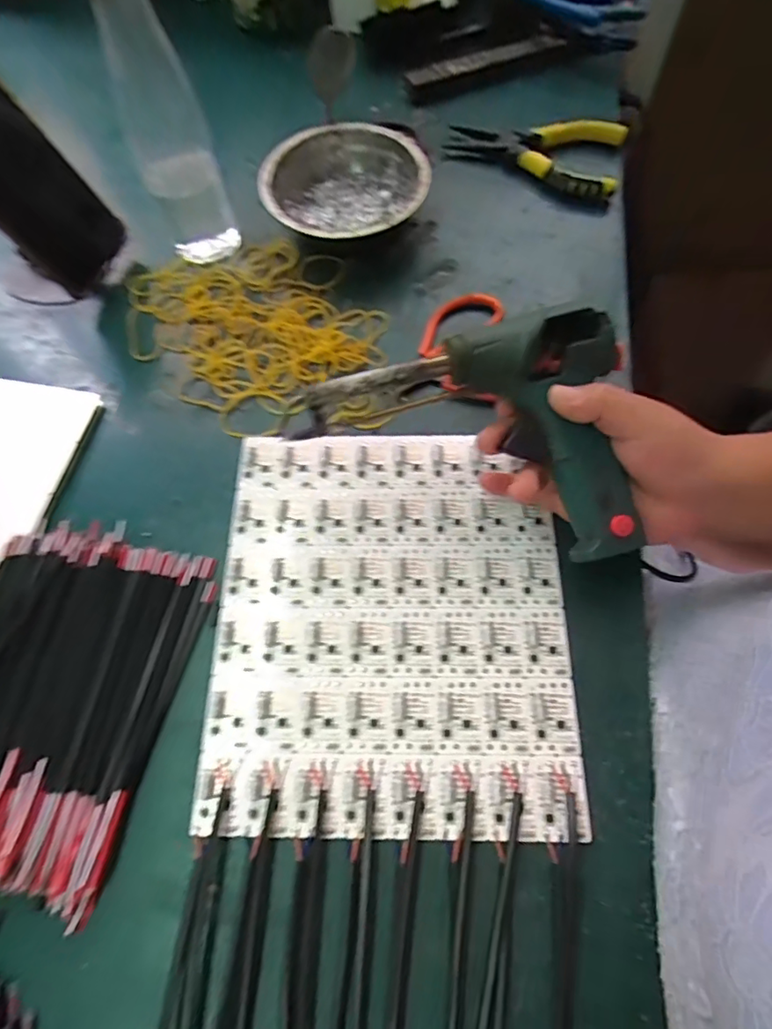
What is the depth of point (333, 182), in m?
0.415
